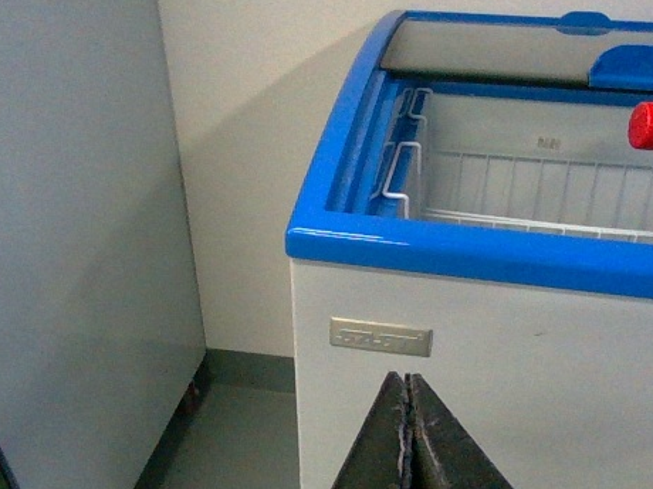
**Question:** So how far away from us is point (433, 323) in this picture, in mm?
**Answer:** 380

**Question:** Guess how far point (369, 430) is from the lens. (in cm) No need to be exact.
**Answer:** 8

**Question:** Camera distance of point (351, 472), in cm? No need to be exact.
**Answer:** 7

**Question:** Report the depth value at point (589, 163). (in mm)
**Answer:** 823

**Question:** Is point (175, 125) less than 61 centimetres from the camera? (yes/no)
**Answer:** No.

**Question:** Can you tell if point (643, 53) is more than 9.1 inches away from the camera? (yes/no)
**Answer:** Yes.

